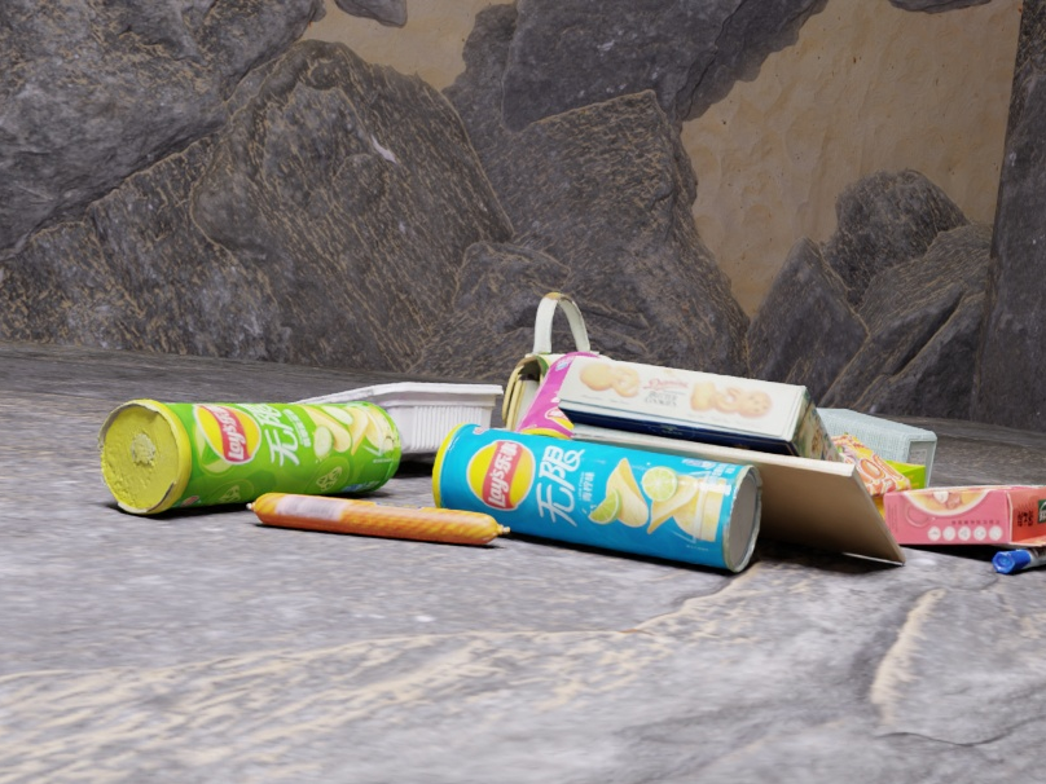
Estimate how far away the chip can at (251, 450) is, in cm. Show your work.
Opposite edges: (100, 457), (401, 457)
Actual size parallel to the image plane: about 21.0 cm
Size in the image = 401 - 100 = 301 px
Focal length: about 1190 px
Distance from the camera = focal length * actual size / size in the image = 1190 * 21.0 / 301 = 83.0 cm
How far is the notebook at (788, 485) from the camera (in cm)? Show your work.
Opposite edges: (573, 436), (873, 500)
Actual size parallel to the image plane: about 21.7 cm
Size in the image = sqrt((873 - 573)^2 + (500 - 436)^2) = 307 px
Distance from the camera = focal length * actual size / size in the image = 1190 * 21.7 / 307 = 84.1 cm
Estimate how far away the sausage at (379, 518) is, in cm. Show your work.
Opposite edges: (250, 506), (506, 532)
Actual size parallel to the image plane: about 16.3 cm
Size in the image = sqrt((506 - 250)^2 + (532 - 506)^2) = 257 px
Distance from the camera = focal length * actual size / size in the image = 1190 * 16.3 / 257 = 75.5 cm
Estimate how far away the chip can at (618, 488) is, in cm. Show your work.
Opposite edges: (432, 469), (762, 519)
Actual size parallel to the image plane: about 22.1 cm
Size in the image = sqrt((762 - 432)^2 + (519 - 469)^2) = 334 px
Distance from the camera = focal length * actual size / size in the image = 1190 * 22.1 / 334 = 78.7 cm
